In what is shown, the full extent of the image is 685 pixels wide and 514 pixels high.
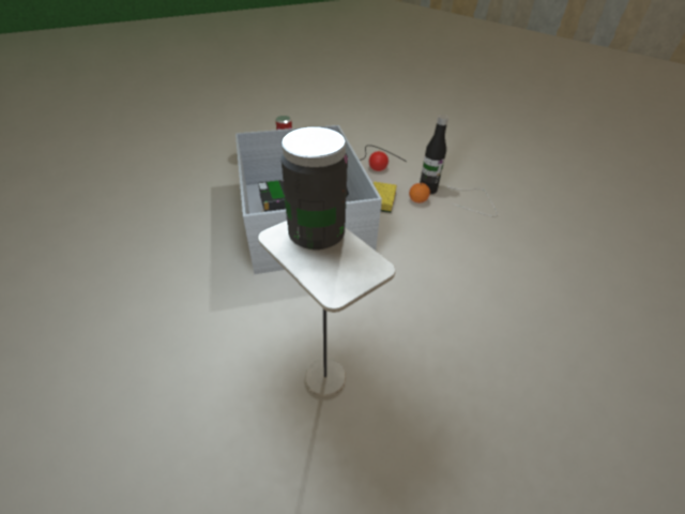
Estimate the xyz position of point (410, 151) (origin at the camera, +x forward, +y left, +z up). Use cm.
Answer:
(136.0, -24.8, 38.5)

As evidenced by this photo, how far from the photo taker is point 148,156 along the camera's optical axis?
128.0 cm

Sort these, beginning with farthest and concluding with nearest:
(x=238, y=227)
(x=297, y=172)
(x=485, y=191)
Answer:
(x=485, y=191) → (x=238, y=227) → (x=297, y=172)

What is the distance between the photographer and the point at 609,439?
0.619 m

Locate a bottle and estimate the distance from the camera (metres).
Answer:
(435, 155), 1.065 metres

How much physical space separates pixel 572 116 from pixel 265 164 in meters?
1.395

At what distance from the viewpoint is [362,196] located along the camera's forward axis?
954 mm

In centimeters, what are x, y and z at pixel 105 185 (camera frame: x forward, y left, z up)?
(114.1, 72.7, 21.8)

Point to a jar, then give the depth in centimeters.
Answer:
(315,186), 40.7 centimeters

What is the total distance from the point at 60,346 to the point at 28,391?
0.304 ft

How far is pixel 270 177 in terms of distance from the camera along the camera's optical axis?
1.159 meters

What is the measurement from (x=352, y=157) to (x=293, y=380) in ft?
1.936

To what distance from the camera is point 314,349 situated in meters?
0.732

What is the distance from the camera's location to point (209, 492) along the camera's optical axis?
0.548 meters

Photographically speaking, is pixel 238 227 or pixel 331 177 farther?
pixel 238 227

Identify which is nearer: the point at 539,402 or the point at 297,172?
the point at 297,172

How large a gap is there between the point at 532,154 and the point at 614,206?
0.348 metres

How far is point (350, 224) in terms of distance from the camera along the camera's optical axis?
2.784ft

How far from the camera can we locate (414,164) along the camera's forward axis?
50.79 inches
